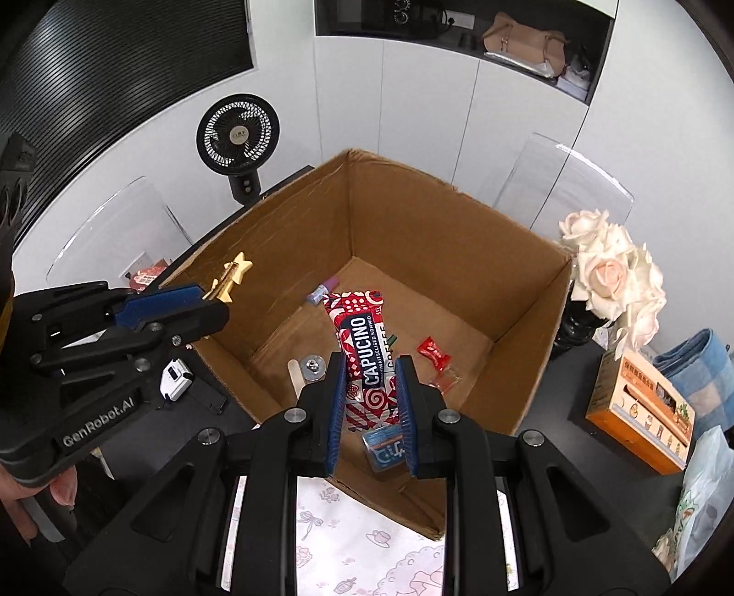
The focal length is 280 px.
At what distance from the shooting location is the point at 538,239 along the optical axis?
239 millimetres

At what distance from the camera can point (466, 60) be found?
0.734 meters

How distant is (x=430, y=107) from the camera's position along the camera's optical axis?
3.232ft

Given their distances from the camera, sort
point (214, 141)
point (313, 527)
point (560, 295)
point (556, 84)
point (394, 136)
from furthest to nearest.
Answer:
point (394, 136) → point (556, 84) → point (214, 141) → point (313, 527) → point (560, 295)

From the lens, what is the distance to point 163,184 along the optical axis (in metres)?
0.910

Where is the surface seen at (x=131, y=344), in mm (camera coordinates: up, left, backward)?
(-21, 92, -80)

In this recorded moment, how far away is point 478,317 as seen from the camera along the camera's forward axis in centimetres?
38.9

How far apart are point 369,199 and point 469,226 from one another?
0.138m

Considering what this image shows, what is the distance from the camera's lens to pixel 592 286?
0.244 metres

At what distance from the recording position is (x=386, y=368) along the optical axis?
0.119 metres

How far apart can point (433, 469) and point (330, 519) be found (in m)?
0.330

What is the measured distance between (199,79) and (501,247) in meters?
1.230

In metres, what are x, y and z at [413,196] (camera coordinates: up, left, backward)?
(0.107, -0.053, -0.311)

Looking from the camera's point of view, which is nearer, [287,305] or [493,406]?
[493,406]

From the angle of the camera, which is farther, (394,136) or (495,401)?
(394,136)

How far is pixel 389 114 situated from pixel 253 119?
758 mm

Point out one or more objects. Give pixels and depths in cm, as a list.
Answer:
- Capucino bar (367, 358): 11.9 cm

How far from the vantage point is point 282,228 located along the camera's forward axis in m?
0.311
